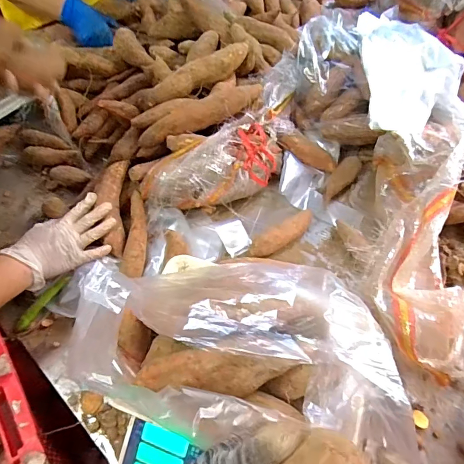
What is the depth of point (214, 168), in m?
0.644
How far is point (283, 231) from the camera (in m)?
0.655
